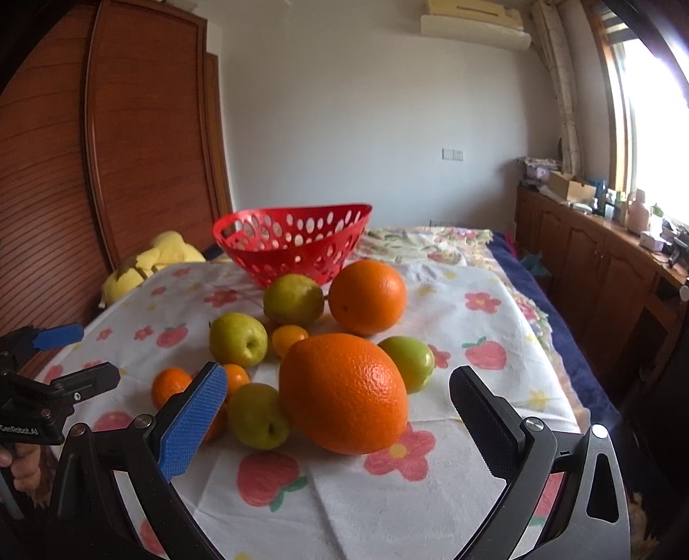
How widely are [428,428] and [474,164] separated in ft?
7.128

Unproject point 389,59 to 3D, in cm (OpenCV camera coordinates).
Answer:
(35.6, -170.4, 154.1)

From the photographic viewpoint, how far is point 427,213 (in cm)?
210.2

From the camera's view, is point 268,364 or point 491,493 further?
point 268,364

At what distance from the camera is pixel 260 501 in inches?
5.06

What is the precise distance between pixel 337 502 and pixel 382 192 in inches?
85.19

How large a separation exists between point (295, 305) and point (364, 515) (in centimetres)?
21.0

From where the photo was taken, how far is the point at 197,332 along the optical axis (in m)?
0.304

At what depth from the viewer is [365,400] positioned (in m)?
0.135

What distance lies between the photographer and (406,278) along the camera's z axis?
406mm

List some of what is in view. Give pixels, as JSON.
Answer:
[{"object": "red perforated basket", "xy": [293, 242]}]

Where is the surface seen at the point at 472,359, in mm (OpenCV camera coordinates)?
(130, 79, 242)

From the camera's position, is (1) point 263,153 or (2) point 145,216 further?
(1) point 263,153

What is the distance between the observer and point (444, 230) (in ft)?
4.497

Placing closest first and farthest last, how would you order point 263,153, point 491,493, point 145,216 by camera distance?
point 491,493 → point 145,216 → point 263,153

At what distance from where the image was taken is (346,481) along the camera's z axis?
0.478 ft

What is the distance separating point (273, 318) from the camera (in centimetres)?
29.1

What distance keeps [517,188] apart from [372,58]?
5.121ft
